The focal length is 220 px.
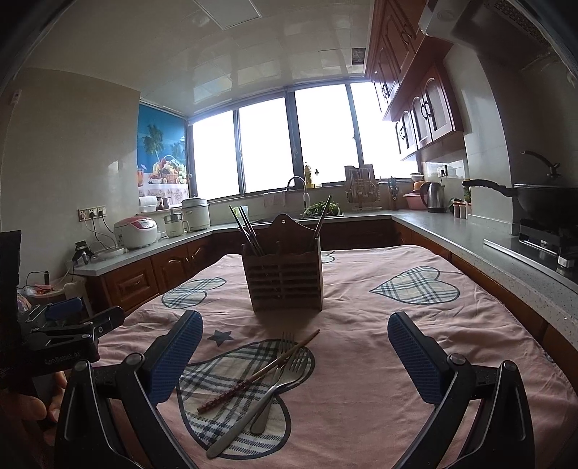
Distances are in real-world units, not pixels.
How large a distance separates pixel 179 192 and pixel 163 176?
12.38 inches

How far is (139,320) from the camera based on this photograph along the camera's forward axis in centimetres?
39.8

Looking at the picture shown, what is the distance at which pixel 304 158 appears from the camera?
225.3 centimetres

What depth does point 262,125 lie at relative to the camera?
7.447ft

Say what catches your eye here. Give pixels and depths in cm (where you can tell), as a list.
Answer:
- pink cloth (361, 397): 19.6 cm
- patterned chopstick (260, 372): 25.3 cm
- stove (539, 237)
- slatted wooden utensil holder (285, 278): 41.6 cm
- kettle (435, 197): 136.0 cm

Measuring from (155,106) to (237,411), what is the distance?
108.49 inches

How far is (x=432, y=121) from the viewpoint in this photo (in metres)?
0.97

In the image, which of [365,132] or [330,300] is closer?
[330,300]

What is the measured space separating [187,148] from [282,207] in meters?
1.54

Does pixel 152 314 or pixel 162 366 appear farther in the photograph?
pixel 152 314

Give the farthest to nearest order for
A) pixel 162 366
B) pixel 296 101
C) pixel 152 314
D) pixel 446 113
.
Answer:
pixel 296 101 → pixel 446 113 → pixel 152 314 → pixel 162 366

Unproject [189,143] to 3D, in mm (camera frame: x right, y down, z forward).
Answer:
(-1346, -1337, 2411)

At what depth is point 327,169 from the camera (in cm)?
221.8

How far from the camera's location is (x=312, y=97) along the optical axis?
2.08 metres

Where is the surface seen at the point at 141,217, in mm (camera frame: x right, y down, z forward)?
(-1088, -216, 1306)

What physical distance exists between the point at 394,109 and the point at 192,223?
2038 mm

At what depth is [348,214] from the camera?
5.519 ft

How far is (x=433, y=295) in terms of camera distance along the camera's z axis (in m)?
0.37
